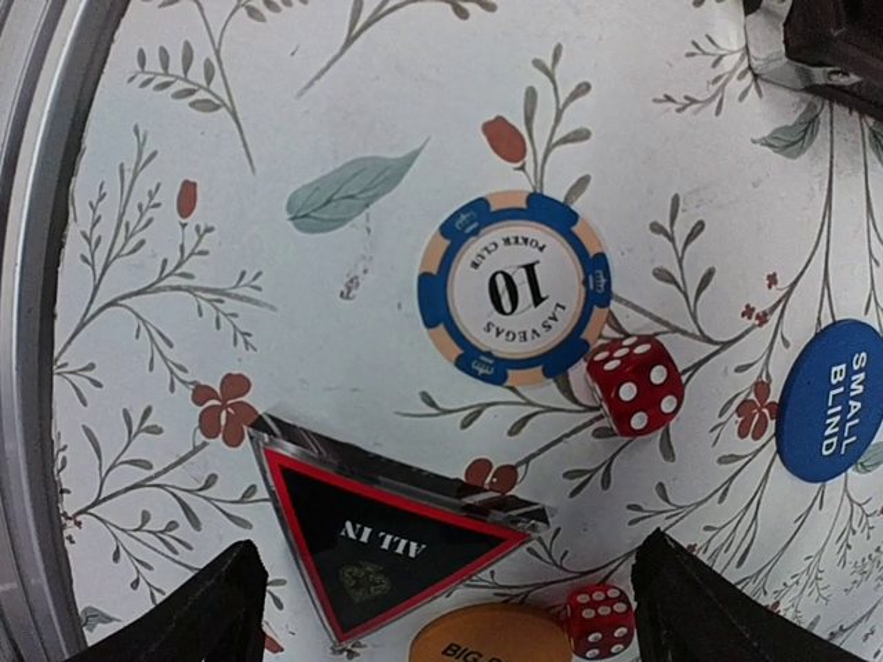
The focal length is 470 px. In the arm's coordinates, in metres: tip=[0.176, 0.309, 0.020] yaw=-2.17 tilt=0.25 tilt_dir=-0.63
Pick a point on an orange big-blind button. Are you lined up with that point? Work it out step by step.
Orange big-blind button: at (490, 637)
Spot straight below the gripper: (449, 558)
Gap right in the picture ≈ 0.011 m
Gap up in the picture ≈ -0.036 m
Picture right, in the arm's axes = (cos(yaw), sin(yaw)) = (cos(-2.17), sin(-2.17)) = (-0.564, -0.826)
Picture up, in the arm's axes = (-sin(yaw), cos(yaw)) = (0.826, -0.564)
Move = gap right × picture right + gap up × picture up = 0.011 × (-0.564, -0.826) + (-0.036) × (0.826, -0.564) = (-0.036, 0.011) m
Goal = tip + move = (0.176, 0.309) + (-0.036, 0.011) = (0.140, 0.320) m
Length of the move = √((-0.036)² + 0.011²) = 0.038 m
Lined up (within 0.02 m)? 0.038 ≥ 0.02, so no
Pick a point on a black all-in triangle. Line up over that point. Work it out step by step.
Black all-in triangle: at (380, 531)
Spot straight below the gripper: (449, 558)
Gap right in the picture ≈ -0.015 m
Gap up in the picture ≈ 0.008 m
Picture right, in the arm's axes = (cos(yaw), sin(yaw)) = (cos(-2.17), sin(-2.17)) = (-0.564, -0.826)
Picture up, in the arm's axes = (-sin(yaw), cos(yaw)) = (0.826, -0.564)
Move = gap right × picture right + gap up × picture up = -0.015 × (-0.564, -0.826) + 0.008 × (0.826, -0.564) = (0.015, 0.008) m
Goal = tip + move = (0.176, 0.309) + (0.015, 0.008) = (0.191, 0.317) m
Length of the move = √(0.015² + 0.008²) = 0.017 m
Lined up before the move (within 0.02 m)? 0.017 < 0.02, so yes
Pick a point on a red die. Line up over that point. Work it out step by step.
Red die: at (635, 385)
Spot straight below the gripper: (449, 558)
Gap right in the picture ≈ 0.037 m
Gap up in the picture ≈ 0.042 m
Picture right, in the arm's axes = (cos(yaw), sin(yaw)) = (cos(-2.17), sin(-2.17)) = (-0.564, -0.826)
Picture up, in the arm's axes = (-sin(yaw), cos(yaw)) = (0.826, -0.564)
Move = gap right × picture right + gap up × picture up = 0.037 × (-0.564, -0.826) + 0.042 × (0.826, -0.564) = (0.014, -0.054) m
Goal = tip + move = (0.176, 0.309) + (0.014, -0.054) = (0.190, 0.255) m
Length of the move = √(0.014² + (-0.054)²) = 0.056 m
Lined up before the move (within 0.02 m)? 0.056 ≥ 0.02, so no
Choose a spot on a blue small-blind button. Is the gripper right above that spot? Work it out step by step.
Blue small-blind button: at (832, 399)
Spot straight below the gripper: (449, 558)
Gap right in the picture ≈ 0.106 m
Gap up in the picture ≈ 0.029 m
Picture right, in the arm's axes = (cos(yaw), sin(yaw)) = (cos(-2.17), sin(-2.17)) = (-0.564, -0.826)
Picture up, in the arm's axes = (-sin(yaw), cos(yaw)) = (0.826, -0.564)
Move = gap right × picture right + gap up × picture up = 0.106 × (-0.564, -0.826) + 0.029 × (0.826, -0.564) = (-0.036, -0.104) m
Goal = tip + move = (0.176, 0.309) + (-0.036, -0.104) = (0.140, 0.205) m
Length of the move = √((-0.036)² + (-0.104)²) = 0.110 m
Lined up (within 0.02 m)? 0.110 ≥ 0.02, so no
